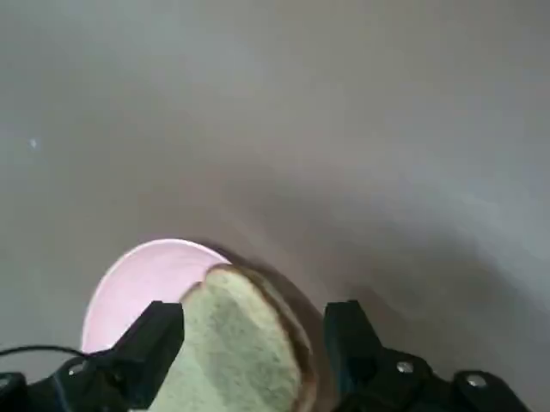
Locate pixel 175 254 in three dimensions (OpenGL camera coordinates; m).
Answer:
(-0.079, -0.035, -0.258)

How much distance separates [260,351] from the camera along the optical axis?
185 mm

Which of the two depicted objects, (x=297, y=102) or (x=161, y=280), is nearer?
(x=297, y=102)

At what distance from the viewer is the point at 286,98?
254 millimetres

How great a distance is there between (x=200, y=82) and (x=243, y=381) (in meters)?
0.238

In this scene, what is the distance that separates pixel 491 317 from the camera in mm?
186

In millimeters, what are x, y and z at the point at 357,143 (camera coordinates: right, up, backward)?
(55, 45, -227)

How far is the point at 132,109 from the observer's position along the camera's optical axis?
32.4 centimetres

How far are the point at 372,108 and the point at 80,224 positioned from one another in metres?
0.307

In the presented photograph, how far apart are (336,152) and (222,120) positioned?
104 mm

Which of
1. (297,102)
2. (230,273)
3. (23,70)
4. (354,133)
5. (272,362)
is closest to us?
(272,362)

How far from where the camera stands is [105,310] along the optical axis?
0.288m

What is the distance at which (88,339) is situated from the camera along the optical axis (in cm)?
28.8

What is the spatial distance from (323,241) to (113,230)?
0.211 metres

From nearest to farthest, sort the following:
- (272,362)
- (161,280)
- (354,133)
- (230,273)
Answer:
(272,362), (230,273), (354,133), (161,280)

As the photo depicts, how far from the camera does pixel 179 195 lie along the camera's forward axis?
0.290 metres

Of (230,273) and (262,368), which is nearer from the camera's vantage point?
(262,368)

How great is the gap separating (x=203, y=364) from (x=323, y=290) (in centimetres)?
9.1

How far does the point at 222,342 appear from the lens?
0.659 ft

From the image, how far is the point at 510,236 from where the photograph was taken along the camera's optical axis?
0.609ft

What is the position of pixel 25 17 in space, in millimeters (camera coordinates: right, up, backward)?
(-322, 246, -423)

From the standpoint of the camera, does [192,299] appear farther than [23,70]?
No

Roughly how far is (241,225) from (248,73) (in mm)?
124
